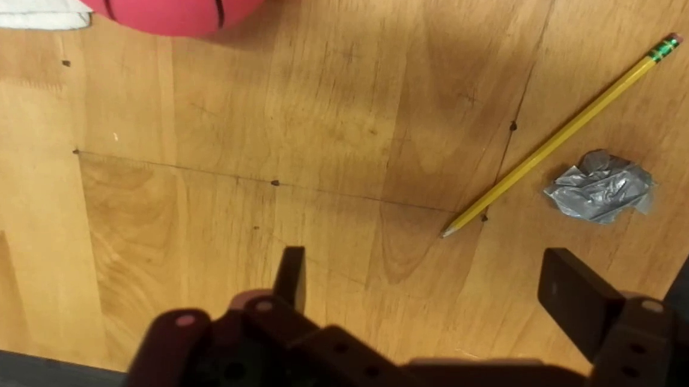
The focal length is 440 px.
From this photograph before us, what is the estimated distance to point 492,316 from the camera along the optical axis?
0.350 meters

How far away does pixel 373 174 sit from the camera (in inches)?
12.26

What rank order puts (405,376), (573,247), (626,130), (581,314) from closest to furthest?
(405,376) < (581,314) < (626,130) < (573,247)

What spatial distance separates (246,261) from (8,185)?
7.82 inches

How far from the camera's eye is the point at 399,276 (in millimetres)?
345

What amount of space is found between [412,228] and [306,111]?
11.5 cm

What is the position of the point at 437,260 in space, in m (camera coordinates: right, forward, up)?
(0.071, 0.335, -0.051)

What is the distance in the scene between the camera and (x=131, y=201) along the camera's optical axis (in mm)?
343

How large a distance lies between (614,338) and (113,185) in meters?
0.341

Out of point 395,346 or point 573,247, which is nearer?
point 573,247

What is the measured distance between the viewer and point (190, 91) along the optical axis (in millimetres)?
301

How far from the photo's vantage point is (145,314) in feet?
1.284

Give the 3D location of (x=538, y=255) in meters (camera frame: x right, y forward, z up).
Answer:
(0.142, 0.323, -0.046)

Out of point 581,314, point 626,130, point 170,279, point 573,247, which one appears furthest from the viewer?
point 170,279

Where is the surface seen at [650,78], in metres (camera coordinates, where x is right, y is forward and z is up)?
(0.182, 0.266, 0.069)

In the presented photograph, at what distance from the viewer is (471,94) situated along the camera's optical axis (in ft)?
0.922

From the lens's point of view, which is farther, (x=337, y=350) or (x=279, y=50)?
(x=279, y=50)

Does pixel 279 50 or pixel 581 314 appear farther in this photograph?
pixel 279 50

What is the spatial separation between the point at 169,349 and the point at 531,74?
0.257 meters

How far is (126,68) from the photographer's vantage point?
0.299 meters

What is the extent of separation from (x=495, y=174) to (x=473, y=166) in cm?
1.6

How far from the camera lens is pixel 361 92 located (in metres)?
0.288

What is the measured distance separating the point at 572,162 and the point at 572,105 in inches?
1.53
